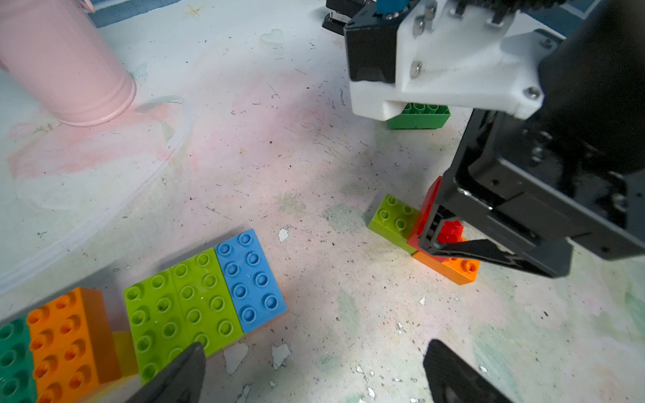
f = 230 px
Compared with the blue brick seen at (258, 301), the green brick seen at (395, 217) sits to the right in the photo.
Shifting the green brick seen at (395, 217) onto where the lime brick seen at (160, 336) is means going, along the camera's axes, 0.17 metres to the left, 0.07 metres down and 0.06 metres back.
The vertical direction in the image that takes the gripper away from the orange brick seen at (72, 349) is up.
Moving the blue brick seen at (258, 301) over to the orange brick seen at (72, 349) requires a horizontal shift in the frame to the left.
Toward the green brick seen at (395, 217), the blue brick seen at (258, 301) must move in the image in this vertical direction: up.
